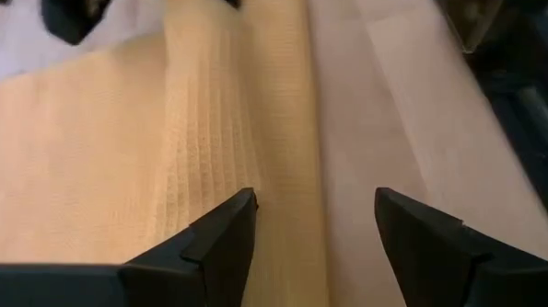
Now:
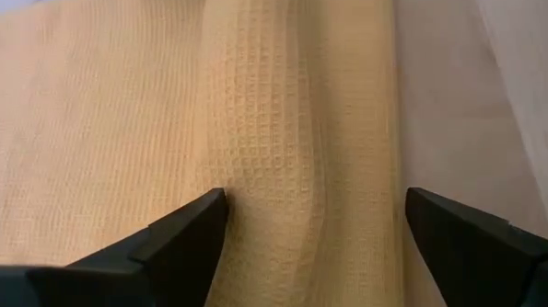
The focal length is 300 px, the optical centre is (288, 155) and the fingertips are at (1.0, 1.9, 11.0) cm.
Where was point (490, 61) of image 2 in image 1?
[388, 97]
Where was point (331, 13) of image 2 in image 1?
[264, 72]
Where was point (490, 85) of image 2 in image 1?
[388, 116]
